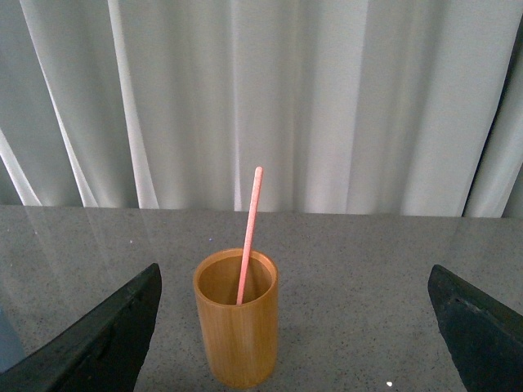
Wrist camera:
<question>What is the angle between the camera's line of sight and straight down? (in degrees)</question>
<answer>61 deg.</answer>
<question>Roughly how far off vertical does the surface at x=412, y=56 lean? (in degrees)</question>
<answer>5 deg.</answer>
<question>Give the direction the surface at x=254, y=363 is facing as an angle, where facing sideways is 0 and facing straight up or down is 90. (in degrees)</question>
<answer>1 deg.</answer>
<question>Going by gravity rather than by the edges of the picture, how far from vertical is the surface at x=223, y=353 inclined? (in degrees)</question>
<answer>1 deg.</answer>
